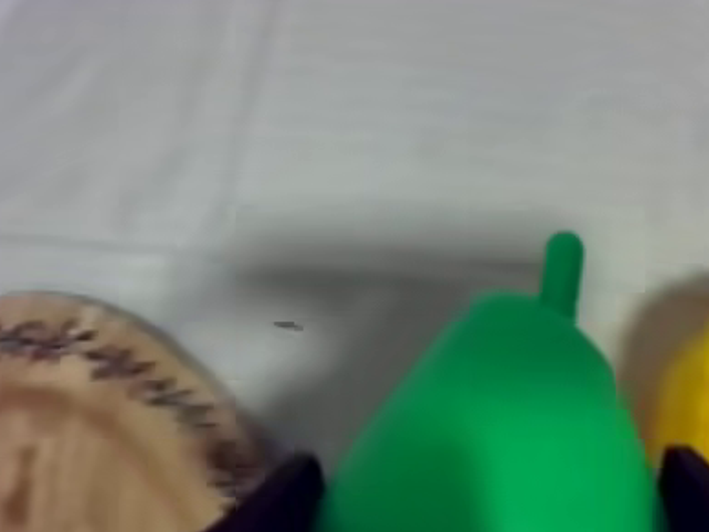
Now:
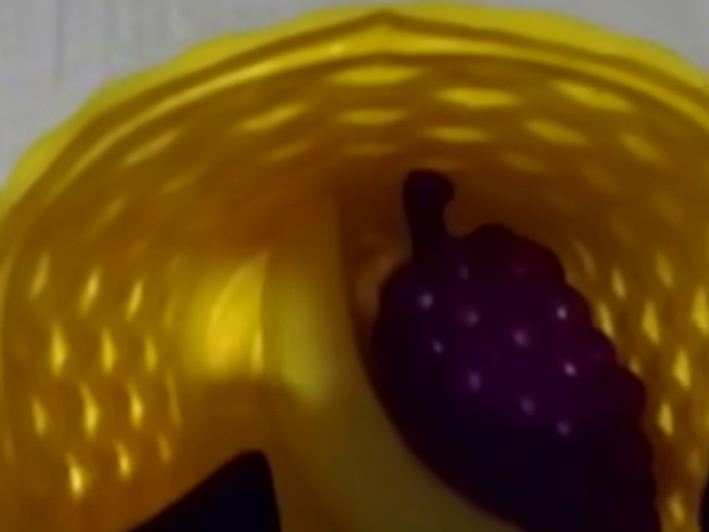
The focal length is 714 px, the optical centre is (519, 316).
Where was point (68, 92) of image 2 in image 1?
[587, 200]
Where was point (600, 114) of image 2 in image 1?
out of view
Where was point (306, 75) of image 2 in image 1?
out of view
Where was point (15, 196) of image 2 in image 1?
out of view
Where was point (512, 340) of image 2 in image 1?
out of view
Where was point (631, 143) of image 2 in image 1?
out of view
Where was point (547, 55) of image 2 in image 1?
out of view
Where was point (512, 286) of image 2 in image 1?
out of view
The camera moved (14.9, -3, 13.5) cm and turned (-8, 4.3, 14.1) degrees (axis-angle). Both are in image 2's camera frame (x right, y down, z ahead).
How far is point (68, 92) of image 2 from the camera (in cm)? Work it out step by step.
Same point in image 1: (587, 200)
Lens distortion: too large to triangulate
Depth ~ 20.9 cm
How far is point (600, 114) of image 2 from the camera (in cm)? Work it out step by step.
Same point in image 1: out of view, so can't triangulate
Depth ~ 16.9 cm
